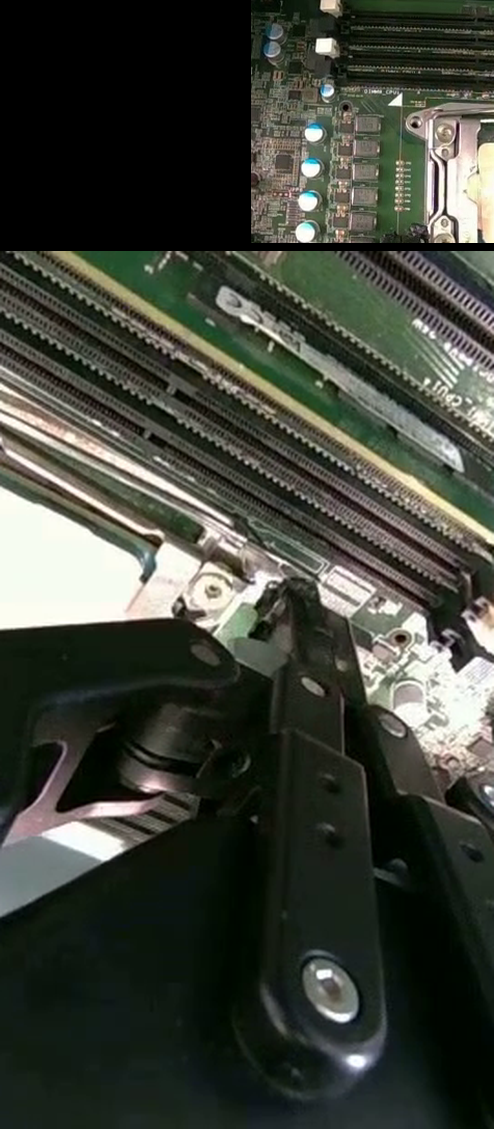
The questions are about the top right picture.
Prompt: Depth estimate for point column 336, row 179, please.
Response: Looks like 18.5 cm.

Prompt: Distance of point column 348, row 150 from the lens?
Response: It's roughly 18.7 cm from the lens.

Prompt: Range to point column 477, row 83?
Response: It's about 19.0 cm away.

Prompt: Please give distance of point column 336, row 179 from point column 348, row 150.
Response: The distance is about 1.4 cm.

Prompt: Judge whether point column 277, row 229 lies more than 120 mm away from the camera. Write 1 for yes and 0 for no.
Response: 1

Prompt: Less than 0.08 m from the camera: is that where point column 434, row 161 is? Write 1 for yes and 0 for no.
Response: 0

